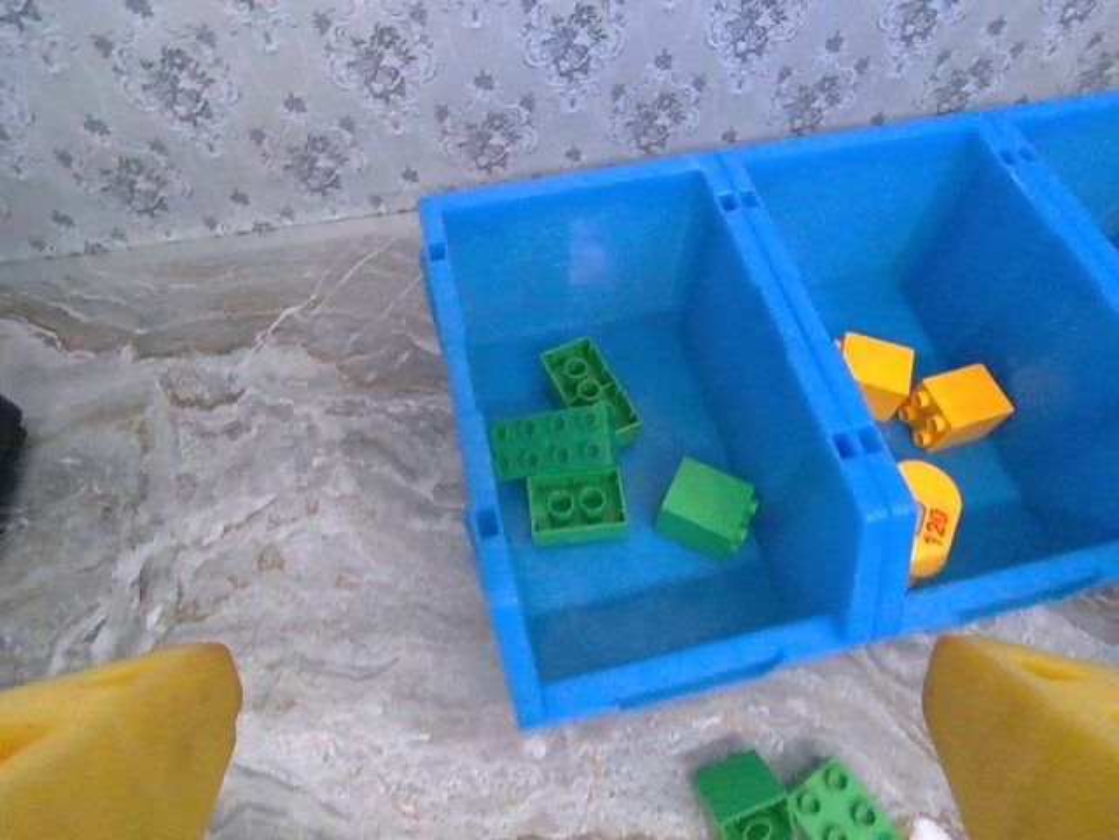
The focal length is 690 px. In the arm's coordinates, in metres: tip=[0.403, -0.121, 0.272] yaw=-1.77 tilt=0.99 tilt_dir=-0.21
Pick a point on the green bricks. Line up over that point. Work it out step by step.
Green bricks: at (577, 447)
Spot straight below the gripper: (566, 790)
Error right in the image ≈ 0.004 m
Error up in the image ≈ 0.153 m
Image right, in the arm's axes = (cos(yaw), sin(yaw)) = (cos(-1.77), sin(-1.77)) = (-0.198, -0.980)
Image up, in the arm's axes = (-sin(yaw), cos(yaw)) = (0.980, -0.198)
Move = error right * image right + error up * image up = 0.004 * (-0.198, -0.980) + 0.153 * (0.980, -0.198) = (0.149, -0.034) m
Target = tip + move = (0.403, -0.121) + (0.149, -0.034) = (0.552, -0.155) m
Length of the move = sqrt(0.149^2 + (-0.034)^2) = 0.153 m
Lined up before the move (within 0.02 m)? 0.153 >= 0.02, so no
